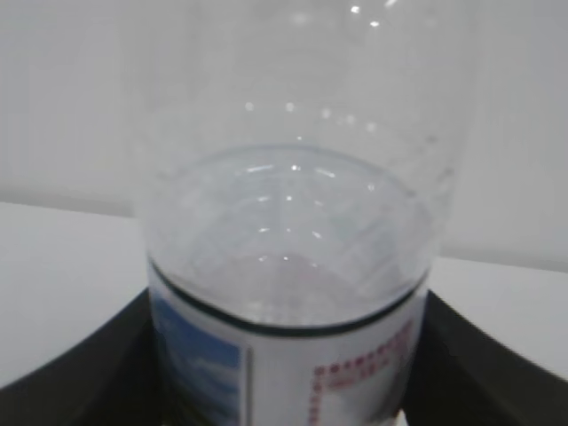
Determine the additional camera distance of point [1, 25] over point [22, 390].
(1) 67 mm
(2) 35 mm
(3) 257 mm
(4) 131 mm
Answer:
(3) 257 mm
I'm checking: point [44, 340] further than 500 mm from the camera?
(1) Yes
(2) No
Answer:
(2) No
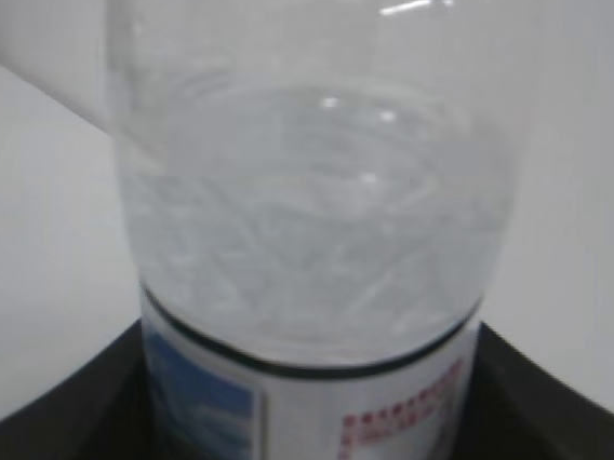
Determine the additional camera distance of point [12, 157] over point [531, 308].
(1) 73 mm
(2) 134 mm
(3) 246 mm
Answer:
(2) 134 mm
I'm checking: point [585, 183] further than 150 mm from the camera?
(1) No
(2) Yes
Answer:
(2) Yes
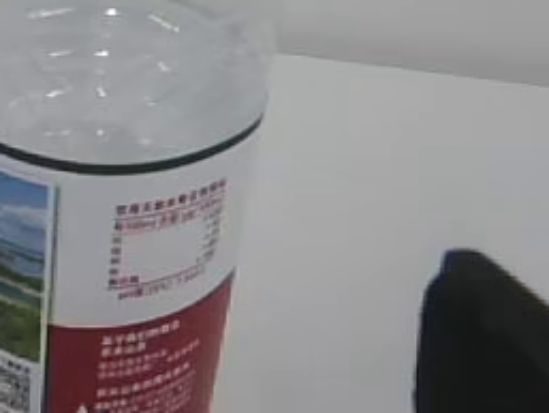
Determine the additional camera distance of point [402, 195] over the bottle at [105, 114].
(1) 209 mm
(2) 129 mm
Answer:
(1) 209 mm
I'm checking: point [30, 225] further than 310 mm from the camera?
(1) No
(2) Yes
Answer:
(1) No
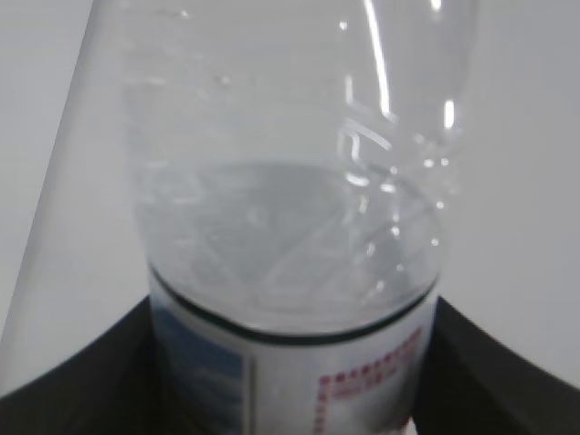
Determine the additional camera distance of point [49, 303] over point [552, 148].
(1) 82 mm
(2) 57 mm
Answer:
(1) 82 mm
I'm checking: point [544, 13] further than 600 mm from the camera?
(1) Yes
(2) No
Answer:
(2) No
